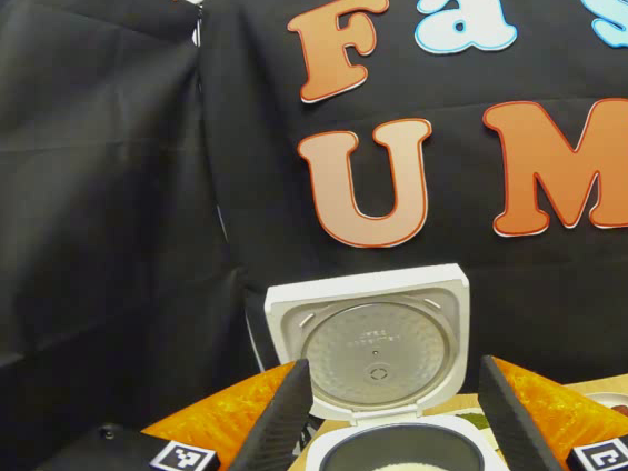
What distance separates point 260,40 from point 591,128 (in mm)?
868

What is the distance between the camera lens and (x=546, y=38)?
51.5 cm

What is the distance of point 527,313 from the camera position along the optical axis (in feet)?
2.031

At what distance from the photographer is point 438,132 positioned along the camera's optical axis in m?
0.661

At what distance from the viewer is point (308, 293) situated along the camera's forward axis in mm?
394

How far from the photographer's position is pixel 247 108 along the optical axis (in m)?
0.906

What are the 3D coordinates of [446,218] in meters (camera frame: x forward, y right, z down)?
(0.676, 0.264, -0.039)

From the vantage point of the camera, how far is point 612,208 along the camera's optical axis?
0.508m

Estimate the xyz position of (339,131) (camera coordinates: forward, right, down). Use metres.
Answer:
(0.773, 0.052, -0.267)

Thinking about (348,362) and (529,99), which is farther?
(529,99)

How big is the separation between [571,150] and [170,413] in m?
1.101

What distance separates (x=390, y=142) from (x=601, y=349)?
71.8cm

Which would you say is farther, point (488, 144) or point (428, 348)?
point (488, 144)

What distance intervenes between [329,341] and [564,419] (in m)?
0.354

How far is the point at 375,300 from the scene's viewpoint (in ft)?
1.262

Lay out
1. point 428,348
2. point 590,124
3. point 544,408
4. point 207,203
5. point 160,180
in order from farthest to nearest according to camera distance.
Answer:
point 207,203 → point 160,180 → point 590,124 → point 428,348 → point 544,408

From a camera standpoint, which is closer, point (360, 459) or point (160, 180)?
point (360, 459)

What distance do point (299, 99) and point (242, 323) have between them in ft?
2.339

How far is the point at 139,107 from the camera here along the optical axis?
763 mm

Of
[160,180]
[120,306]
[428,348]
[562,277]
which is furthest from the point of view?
[160,180]

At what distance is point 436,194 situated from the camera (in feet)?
2.233

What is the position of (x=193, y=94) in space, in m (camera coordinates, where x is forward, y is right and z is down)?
(0.941, -0.376, -0.458)

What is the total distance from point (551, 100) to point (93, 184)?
95.5 centimetres
